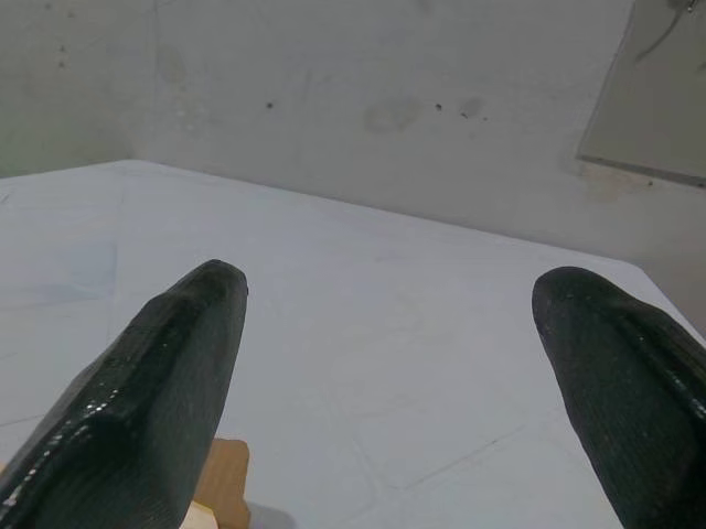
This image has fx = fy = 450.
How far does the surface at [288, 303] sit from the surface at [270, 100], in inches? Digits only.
18.4

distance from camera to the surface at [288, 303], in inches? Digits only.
13.7

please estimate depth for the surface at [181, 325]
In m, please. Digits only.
0.070

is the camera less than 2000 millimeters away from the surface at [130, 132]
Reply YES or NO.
YES.

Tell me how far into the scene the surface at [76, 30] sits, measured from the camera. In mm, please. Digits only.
785

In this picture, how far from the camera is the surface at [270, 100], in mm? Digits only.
710

